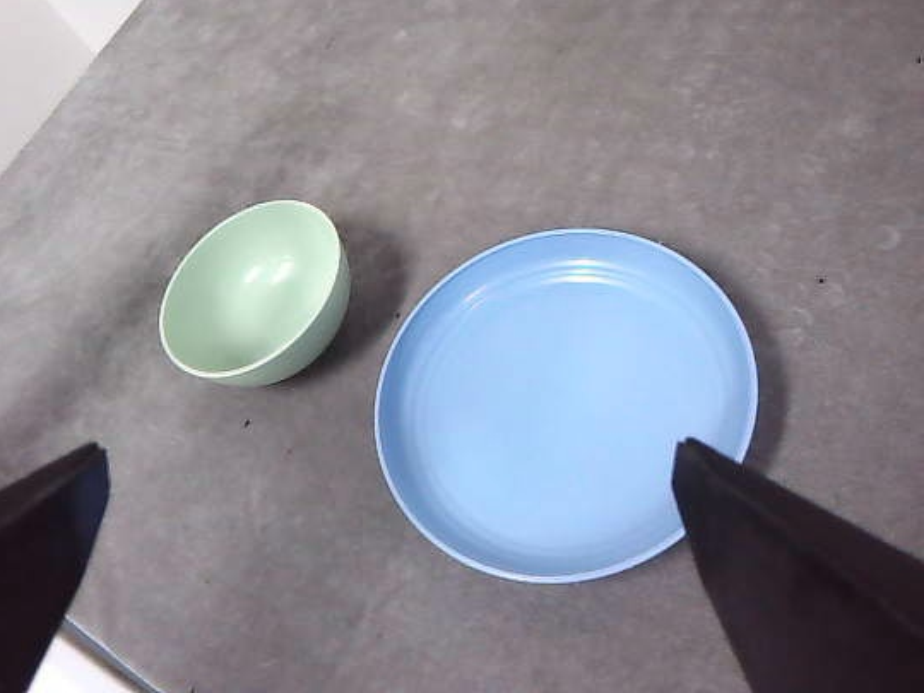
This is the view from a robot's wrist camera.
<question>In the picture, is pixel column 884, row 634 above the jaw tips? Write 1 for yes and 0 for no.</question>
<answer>0</answer>
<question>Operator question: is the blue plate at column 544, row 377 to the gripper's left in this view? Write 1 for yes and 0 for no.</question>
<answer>0</answer>
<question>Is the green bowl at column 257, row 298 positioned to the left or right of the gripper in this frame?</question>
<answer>left</answer>
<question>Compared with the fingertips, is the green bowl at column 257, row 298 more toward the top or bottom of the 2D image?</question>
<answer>top</answer>
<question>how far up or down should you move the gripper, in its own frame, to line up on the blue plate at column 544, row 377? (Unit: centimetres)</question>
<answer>down: 13.3</answer>
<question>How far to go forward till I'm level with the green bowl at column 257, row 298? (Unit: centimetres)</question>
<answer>40.2</answer>
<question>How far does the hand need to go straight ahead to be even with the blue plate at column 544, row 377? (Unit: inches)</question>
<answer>10.8</answer>
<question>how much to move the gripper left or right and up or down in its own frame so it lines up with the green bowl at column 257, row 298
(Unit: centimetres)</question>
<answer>left: 9.4 and down: 13.9</answer>
